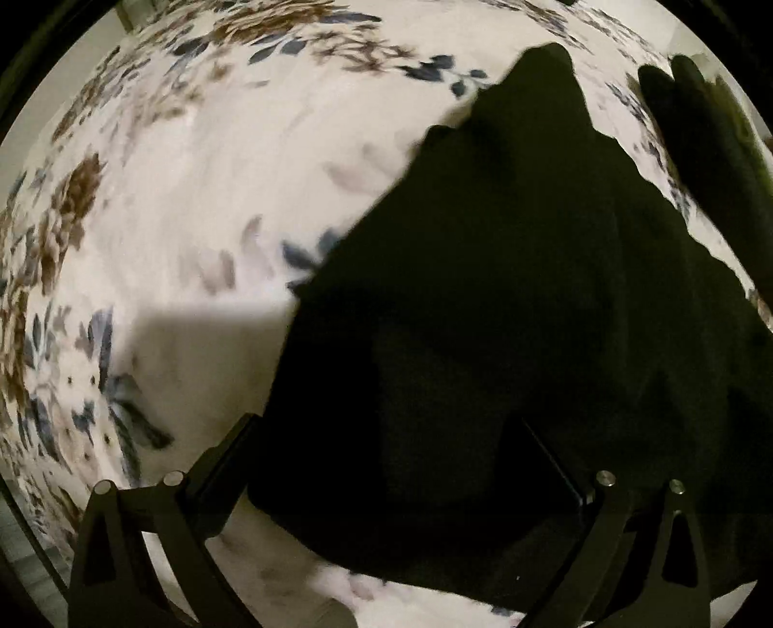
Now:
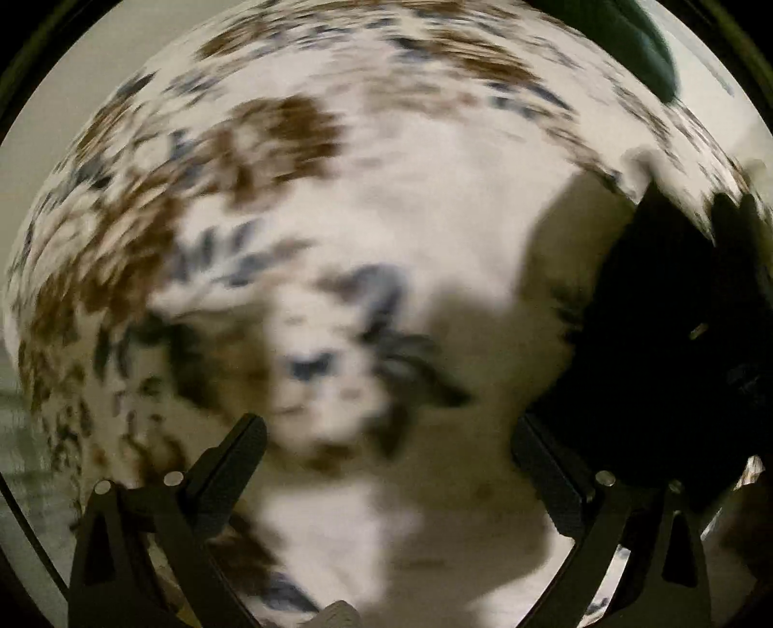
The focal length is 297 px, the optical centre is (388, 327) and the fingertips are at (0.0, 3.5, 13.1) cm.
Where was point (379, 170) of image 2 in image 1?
[110, 209]
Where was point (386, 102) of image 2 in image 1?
[139, 125]
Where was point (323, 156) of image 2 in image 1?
[84, 215]
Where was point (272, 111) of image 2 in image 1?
[66, 187]
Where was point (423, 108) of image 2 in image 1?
[166, 113]
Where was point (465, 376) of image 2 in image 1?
[162, 412]
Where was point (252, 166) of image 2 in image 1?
[52, 247]
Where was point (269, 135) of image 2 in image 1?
[59, 214]
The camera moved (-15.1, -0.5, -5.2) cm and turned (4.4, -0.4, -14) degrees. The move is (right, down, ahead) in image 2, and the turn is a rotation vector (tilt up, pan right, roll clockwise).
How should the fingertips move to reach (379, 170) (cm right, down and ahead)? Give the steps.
Same point in image 1: (110, 209)
Lens distortion: too large to triangulate
Depth ≈ 17.6 cm
Right of the camera ≈ -0.6 cm
Down from the camera ≈ -10.3 cm
Offset = (right, down, depth) - fingertips = (-0.6, -10.3, 17.6) - (0.0, 3.5, 13.1) = (-0.6, -13.8, 4.5) cm
Between the fingers? no
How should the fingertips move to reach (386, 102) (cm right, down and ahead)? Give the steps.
Same point in image 1: (139, 125)
Lens distortion: too large to triangulate
Depth ≈ 19.3 cm
Right of the camera ≈ -0.2 cm
Down from the camera ≈ -18.5 cm
Offset = (right, down, depth) - fingertips = (-0.2, -18.5, 19.3) - (0.0, 3.5, 13.1) = (-0.2, -22.0, 6.2) cm
Between the fingers? no
